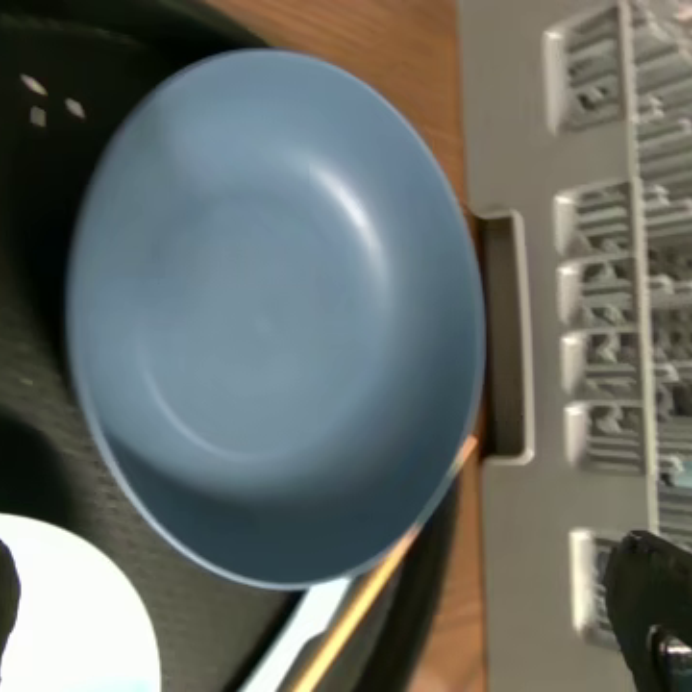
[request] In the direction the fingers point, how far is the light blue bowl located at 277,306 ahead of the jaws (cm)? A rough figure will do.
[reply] The light blue bowl located at 277,306 is 19 centimetres ahead.
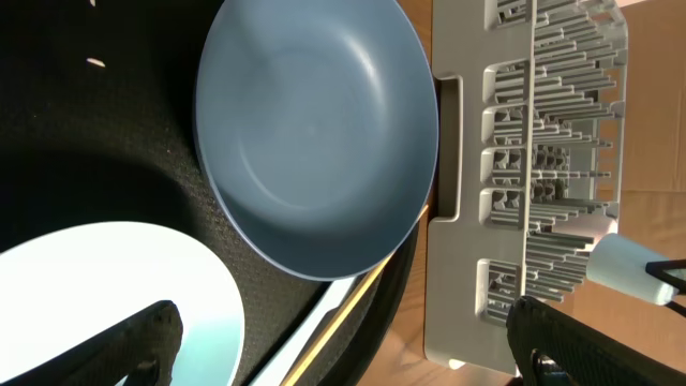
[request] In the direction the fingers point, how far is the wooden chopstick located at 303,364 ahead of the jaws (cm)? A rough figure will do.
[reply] The wooden chopstick located at 303,364 is 11 centimetres ahead.
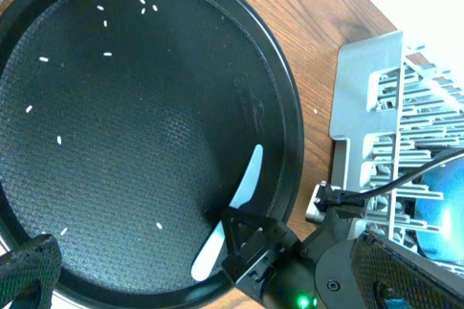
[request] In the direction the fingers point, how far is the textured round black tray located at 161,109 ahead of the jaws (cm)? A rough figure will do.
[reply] The textured round black tray located at 161,109 is 23 centimetres ahead.
